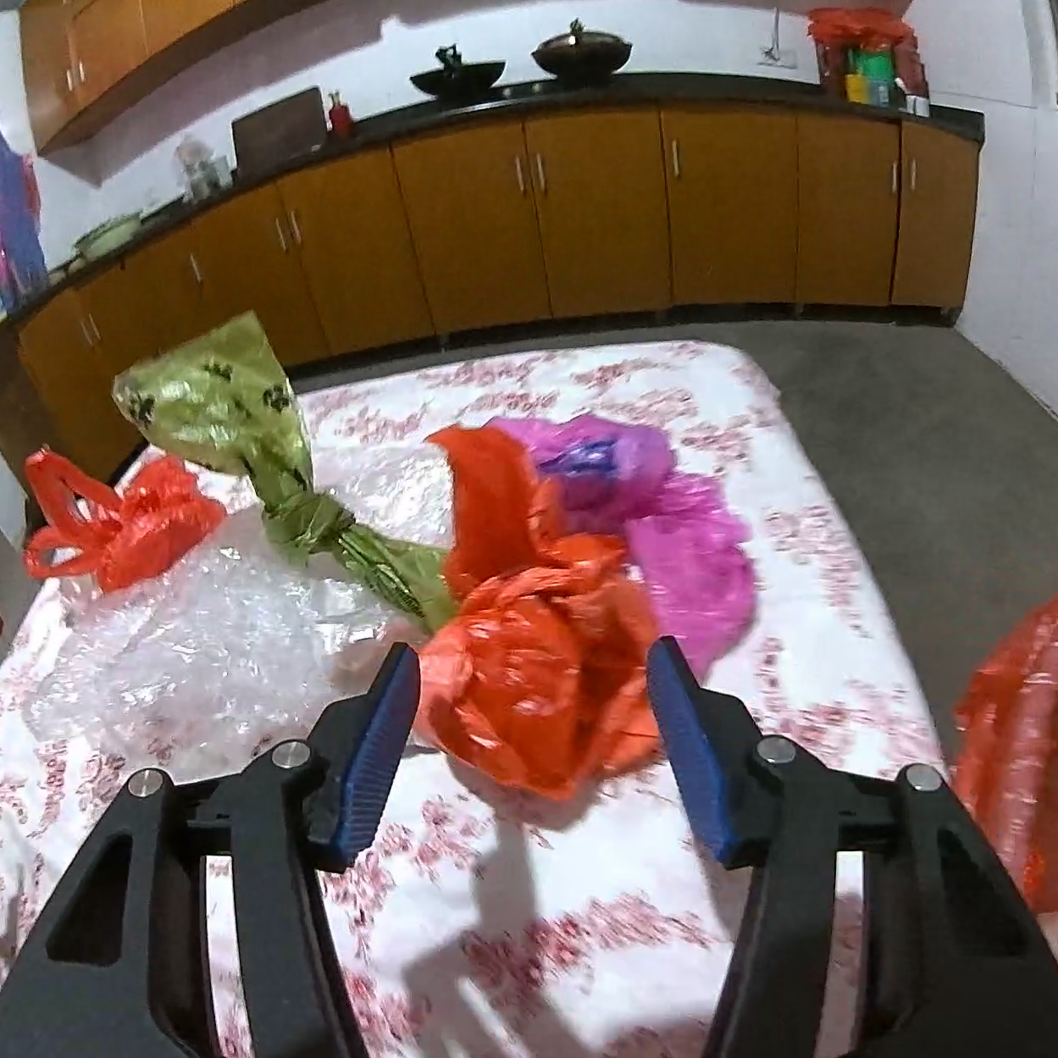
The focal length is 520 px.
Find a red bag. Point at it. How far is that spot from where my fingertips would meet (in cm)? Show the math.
Where the fingertips would meet: at (540, 663), depth ≈ 12.9 cm
Red bag: at (534, 681), depth ≈ 13.9 cm
Ahead = object depth - fingertip depth = 13.9 - 12.9 = 1.0 cm
Right of the fingertips ≈ -0.2 cm
Down from the fingertips ≈ 0.8 cm
Total distance = sqrt(ahead^2 + right^2 + down^2) = sqrt(1.0^2 + (-0.2)^2 + 0.8^2) = 1.3 cm
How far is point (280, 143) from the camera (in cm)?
145.3
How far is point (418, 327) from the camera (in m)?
1.554
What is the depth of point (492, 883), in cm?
13.3
